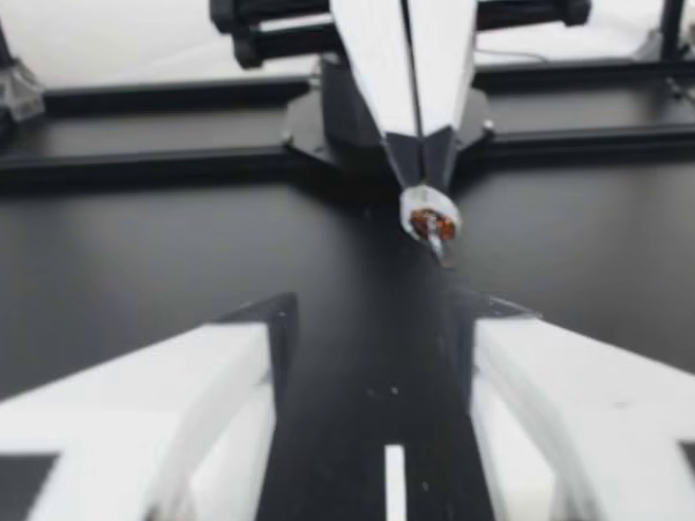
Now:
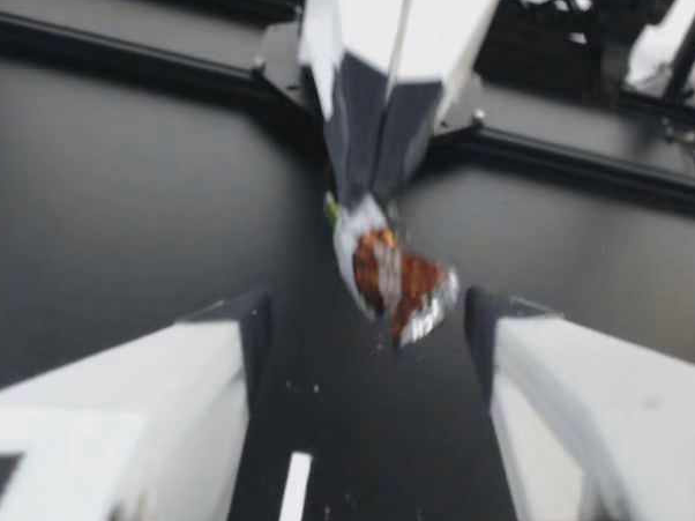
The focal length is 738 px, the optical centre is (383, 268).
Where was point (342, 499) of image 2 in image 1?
[435, 475]
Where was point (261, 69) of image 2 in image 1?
[290, 142]
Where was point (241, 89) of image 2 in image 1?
[276, 163]
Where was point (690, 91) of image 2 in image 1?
[686, 47]
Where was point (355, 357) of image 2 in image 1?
[422, 359]
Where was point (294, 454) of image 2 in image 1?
[387, 449]
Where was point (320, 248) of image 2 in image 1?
[373, 277]
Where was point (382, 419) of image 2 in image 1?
[457, 404]
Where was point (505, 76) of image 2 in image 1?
[508, 85]
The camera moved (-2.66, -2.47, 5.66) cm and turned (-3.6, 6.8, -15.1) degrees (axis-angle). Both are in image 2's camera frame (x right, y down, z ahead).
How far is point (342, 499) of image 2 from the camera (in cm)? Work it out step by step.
Same point in image 1: (435, 475)
Lens distortion: small
With the camera's turn undone = (435, 475) rotated by (3.6, -6.8, 15.1) degrees = (299, 422)
Shift in y = 422 − 499 = -77 px
Pixels from centre = 422 − 268 = 154 px
Depth = (focal length × move down − pixels from centre × move ahead) / shift = (738 × (-2.47) − 154 × 5.66) / (-77) = (-1822.86 − 871.64) / (-77) = -2694.5 / (-77) = 35.0 cm
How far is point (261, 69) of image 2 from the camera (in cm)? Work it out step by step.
Same point in image 1: (290, 142)
Lens distortion: small
With the camera's turn undone = (290, 142) rotated by (3.6, -6.8, 15.1) degrees = (242, 59)
Shift in x = 242 − 261 = -19 px
Pixels from centre = 242 − 383 = -141 px
Depth = (focal length × move right − pixels from centre × move ahead) / shift = (738 × (-2.66) − (-141) × 5.66) / (-19) = (-1963.08 − (-798.06)) / (-19) = -1165.02 / (-19) = 61.3 cm
